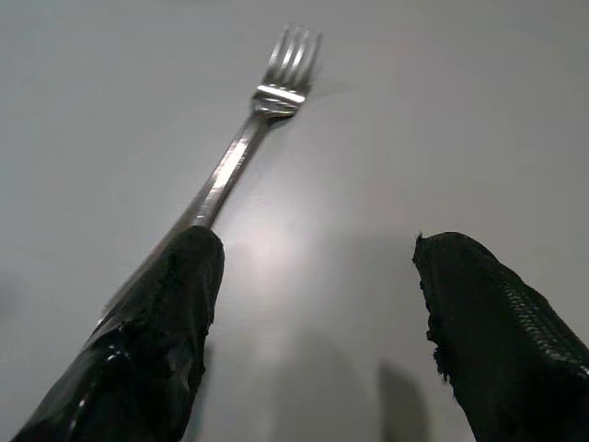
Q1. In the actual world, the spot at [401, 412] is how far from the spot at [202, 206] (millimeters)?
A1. around 98 mm

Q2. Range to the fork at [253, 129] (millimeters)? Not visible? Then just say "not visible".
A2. around 171 mm

